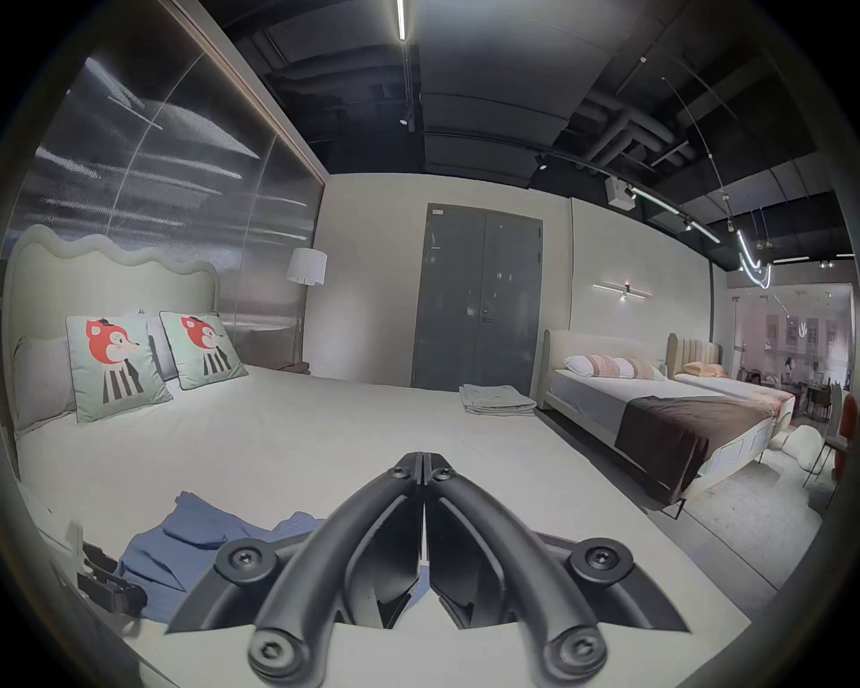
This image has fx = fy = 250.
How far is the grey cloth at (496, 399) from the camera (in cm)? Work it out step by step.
Real span ≈ 31.5 cm
Endpoints: (461, 399), (534, 401)
Span in the image = √((534 - 461)² + (401 - 399)²) = 73 px
Depth = focal length · real span / span in the image = 250 · 31.5 / 73 = 107.9 cm
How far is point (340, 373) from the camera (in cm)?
287.9
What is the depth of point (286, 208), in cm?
210.4
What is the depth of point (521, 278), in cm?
282.9
